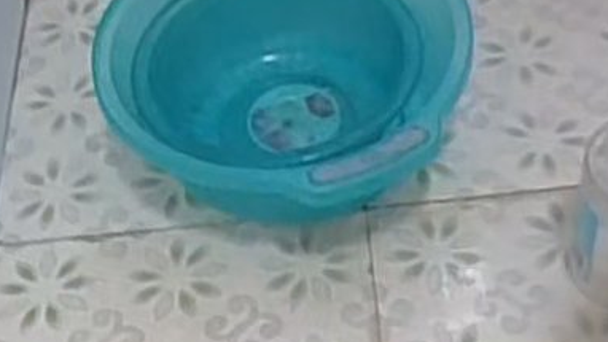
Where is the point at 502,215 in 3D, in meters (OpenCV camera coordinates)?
(0.159, 0.036, 0.860)

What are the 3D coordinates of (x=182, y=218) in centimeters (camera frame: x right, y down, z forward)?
(-10.1, 4.0, 90.0)

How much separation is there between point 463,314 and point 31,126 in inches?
17.36

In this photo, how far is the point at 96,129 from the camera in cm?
96.8

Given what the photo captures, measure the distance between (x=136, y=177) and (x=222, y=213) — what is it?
8.9 centimetres

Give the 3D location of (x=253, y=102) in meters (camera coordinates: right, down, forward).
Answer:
(-0.045, -0.061, 0.966)

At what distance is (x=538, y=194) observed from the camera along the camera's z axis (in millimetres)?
862

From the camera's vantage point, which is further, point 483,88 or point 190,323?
point 483,88

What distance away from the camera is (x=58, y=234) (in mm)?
900

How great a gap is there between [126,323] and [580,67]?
453 mm

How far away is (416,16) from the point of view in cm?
93.6

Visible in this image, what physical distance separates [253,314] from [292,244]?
0.076 meters

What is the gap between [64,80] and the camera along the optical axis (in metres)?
1.035

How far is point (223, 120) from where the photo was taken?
3.101ft

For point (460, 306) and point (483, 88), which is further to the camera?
point (483, 88)

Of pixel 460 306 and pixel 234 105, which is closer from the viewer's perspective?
pixel 460 306

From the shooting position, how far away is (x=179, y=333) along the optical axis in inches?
32.06

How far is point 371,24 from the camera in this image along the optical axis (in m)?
0.952

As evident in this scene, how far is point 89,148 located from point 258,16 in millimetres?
191

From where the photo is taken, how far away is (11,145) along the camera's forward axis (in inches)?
38.33

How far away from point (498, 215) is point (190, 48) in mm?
308
